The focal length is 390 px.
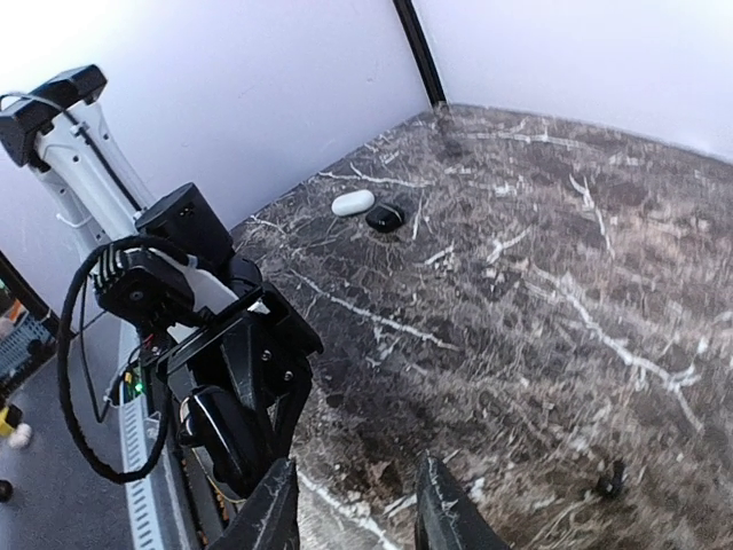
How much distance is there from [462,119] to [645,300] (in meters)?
0.551

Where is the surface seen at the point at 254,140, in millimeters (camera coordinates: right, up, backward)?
(-202, 271, -736)

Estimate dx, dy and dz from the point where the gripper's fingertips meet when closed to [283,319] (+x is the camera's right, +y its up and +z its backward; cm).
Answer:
(-4.4, 2.6, -14.0)

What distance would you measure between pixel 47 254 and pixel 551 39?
3.308 ft

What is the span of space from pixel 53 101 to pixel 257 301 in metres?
0.254

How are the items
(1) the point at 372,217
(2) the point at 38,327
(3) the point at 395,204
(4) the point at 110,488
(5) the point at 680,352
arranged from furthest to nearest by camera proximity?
(2) the point at 38,327, (3) the point at 395,204, (1) the point at 372,217, (4) the point at 110,488, (5) the point at 680,352

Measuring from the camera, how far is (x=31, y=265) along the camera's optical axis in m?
0.593

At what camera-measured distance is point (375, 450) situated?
0.292 m

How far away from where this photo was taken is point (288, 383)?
229mm

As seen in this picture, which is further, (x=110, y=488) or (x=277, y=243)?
(x=277, y=243)

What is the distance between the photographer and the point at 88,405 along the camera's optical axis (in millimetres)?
477

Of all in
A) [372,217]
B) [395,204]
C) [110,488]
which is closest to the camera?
[110,488]

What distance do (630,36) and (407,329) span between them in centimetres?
53.5

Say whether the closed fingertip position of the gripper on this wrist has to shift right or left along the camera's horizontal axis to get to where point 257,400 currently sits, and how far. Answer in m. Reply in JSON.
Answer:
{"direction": "left", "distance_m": 0.050}

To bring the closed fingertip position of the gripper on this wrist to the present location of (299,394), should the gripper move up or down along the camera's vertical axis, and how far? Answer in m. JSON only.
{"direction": "down", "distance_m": 0.020}

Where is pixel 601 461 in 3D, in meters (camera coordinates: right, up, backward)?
(0.169, -0.127, -0.212)

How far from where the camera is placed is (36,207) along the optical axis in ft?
1.851

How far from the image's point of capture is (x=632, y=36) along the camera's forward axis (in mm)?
397

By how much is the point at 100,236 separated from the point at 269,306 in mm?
306

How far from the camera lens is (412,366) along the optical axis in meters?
0.341

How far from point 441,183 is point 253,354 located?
0.437m

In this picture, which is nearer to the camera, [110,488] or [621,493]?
[621,493]

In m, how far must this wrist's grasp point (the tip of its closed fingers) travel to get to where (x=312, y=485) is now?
0.228

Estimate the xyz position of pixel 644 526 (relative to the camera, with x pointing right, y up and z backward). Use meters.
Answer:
(0.182, -0.158, -0.165)

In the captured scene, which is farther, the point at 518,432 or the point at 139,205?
the point at 139,205

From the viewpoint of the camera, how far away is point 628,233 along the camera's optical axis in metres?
0.347

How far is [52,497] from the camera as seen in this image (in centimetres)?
35.5
